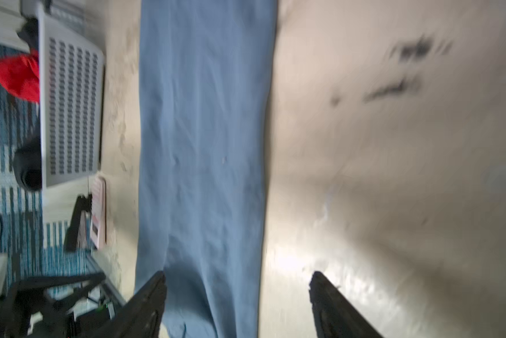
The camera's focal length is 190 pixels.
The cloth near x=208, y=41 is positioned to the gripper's left.
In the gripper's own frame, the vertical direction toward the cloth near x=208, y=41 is up.
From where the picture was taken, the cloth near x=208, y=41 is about 0.180 metres away.
